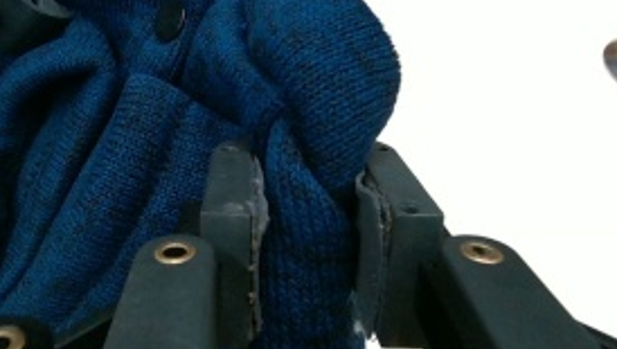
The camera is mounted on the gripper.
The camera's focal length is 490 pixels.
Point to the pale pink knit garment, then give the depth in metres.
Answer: This image doesn't seem to have a pale pink knit garment in it.
